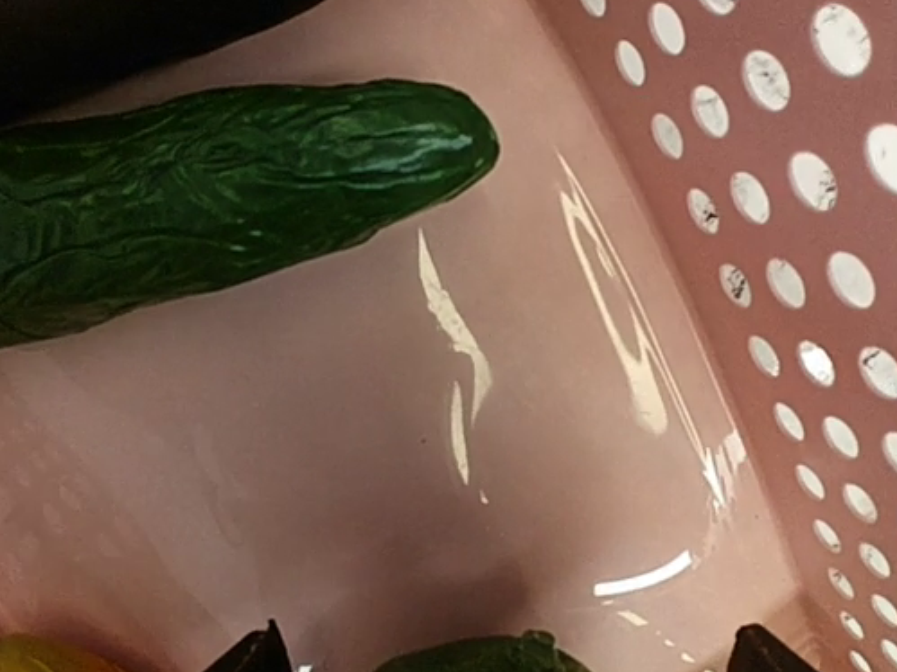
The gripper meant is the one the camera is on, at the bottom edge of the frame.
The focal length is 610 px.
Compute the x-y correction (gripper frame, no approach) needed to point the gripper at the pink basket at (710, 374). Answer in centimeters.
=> Right by 4.5 cm, then up by 2.9 cm
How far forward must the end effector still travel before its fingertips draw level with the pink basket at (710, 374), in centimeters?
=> About 5.3 cm
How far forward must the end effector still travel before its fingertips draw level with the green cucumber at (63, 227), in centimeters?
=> About 1.2 cm
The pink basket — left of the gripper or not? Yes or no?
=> No
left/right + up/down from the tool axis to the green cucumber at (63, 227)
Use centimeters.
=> Left by 6.6 cm, then up by 7.3 cm
